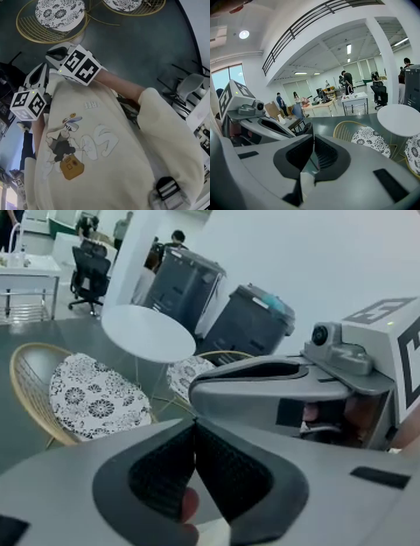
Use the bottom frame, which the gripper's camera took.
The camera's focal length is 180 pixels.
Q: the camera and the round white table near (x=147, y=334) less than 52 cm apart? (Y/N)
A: N
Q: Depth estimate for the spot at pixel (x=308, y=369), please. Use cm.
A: 12.8 cm
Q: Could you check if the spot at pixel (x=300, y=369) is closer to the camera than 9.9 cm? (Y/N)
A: N
